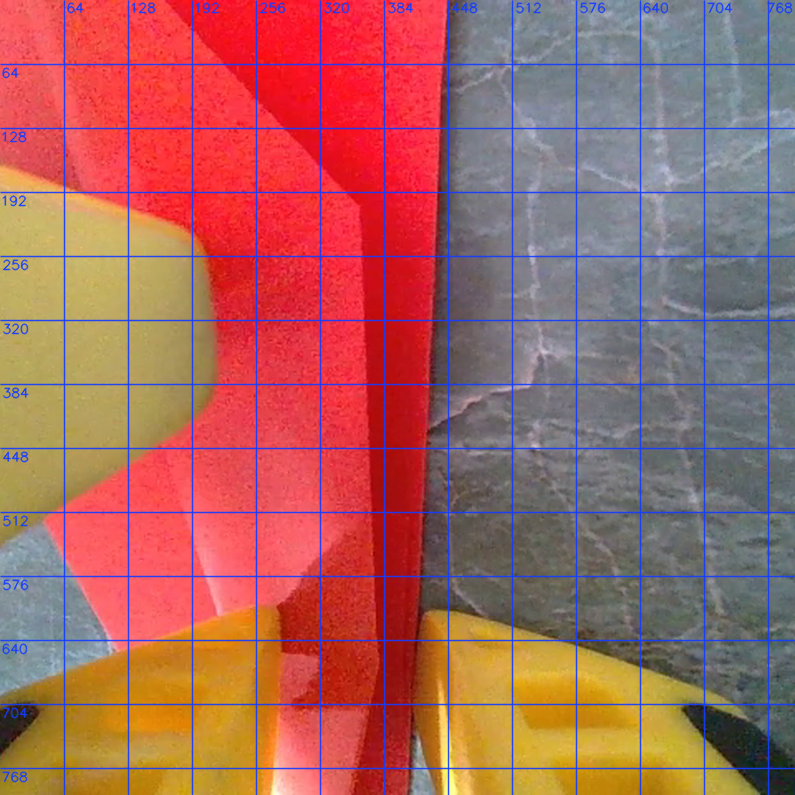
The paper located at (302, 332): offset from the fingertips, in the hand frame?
Left 1cm, up 4cm and forward 1cm

